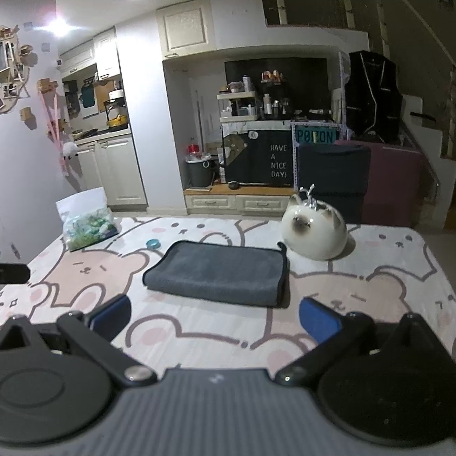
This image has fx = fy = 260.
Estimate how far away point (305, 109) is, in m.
2.114
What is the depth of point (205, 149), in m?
2.604
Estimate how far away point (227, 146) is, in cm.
222.1
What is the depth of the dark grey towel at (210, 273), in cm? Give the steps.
Actual span ≈ 30.7 cm
Endpoints: (145, 272), (287, 275)
Span in the image = √((287 - 145)² + (275 - 272)²) = 142 px
Depth = focal length · actual span / span in the image = 260 · 30.7 / 142 = 56.2 cm
